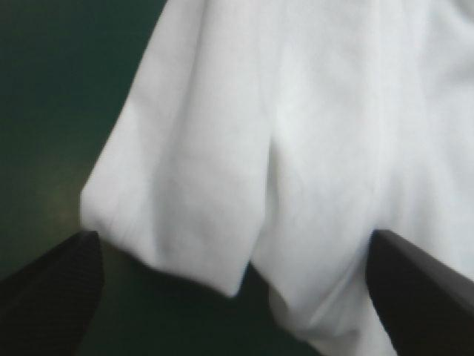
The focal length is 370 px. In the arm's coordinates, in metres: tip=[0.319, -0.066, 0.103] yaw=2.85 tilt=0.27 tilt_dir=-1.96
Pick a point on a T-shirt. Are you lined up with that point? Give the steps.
T-shirt: at (355, 111)
Where the gripper would land: (239, 255)
Error right in the image ≈ 0.042 m
Error up in the image ≈ 0.046 m
Image right, in the arm's axes = (cos(yaw), sin(yaw)) = (cos(2.85), sin(2.85)) = (-0.958, 0.287)
Image up, in the arm's axes = (-sin(yaw), cos(yaw)) = (-0.287, -0.958)
Move = error right × image right + error up × image up = 0.042 × (-0.958, 0.287) + 0.046 × (-0.287, -0.958) = (-0.053, -0.032) m
Goal = tip + move = (0.319, -0.066) + (-0.053, -0.032) = (0.266, -0.098) m
Distance to move = √((-0.053)² + (-0.032)²) = 0.062 m
Lined up (within 0.02 m)? 0.062 ≥ 0.02, so no
